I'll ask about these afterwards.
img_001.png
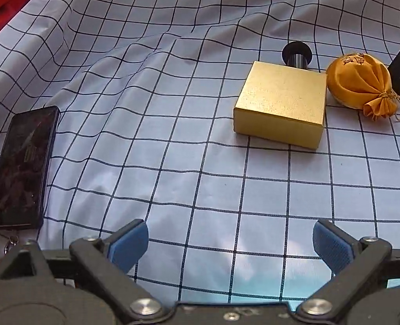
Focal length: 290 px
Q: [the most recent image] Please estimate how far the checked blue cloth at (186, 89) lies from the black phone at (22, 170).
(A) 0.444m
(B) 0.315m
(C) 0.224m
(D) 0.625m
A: C
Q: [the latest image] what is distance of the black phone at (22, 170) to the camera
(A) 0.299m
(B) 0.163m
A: A
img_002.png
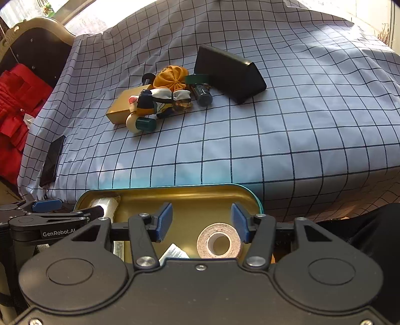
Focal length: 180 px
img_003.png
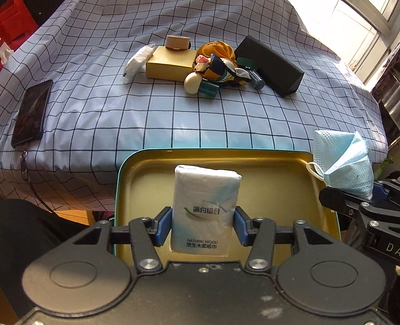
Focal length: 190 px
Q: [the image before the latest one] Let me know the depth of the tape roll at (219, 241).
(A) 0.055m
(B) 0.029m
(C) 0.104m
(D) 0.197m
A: D
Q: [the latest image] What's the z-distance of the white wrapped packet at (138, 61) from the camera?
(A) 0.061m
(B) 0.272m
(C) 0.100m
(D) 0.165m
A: B
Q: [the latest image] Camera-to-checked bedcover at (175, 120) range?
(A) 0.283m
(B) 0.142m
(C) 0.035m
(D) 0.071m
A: A
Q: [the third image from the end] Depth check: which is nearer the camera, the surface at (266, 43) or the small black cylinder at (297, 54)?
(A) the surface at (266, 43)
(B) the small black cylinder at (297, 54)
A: B
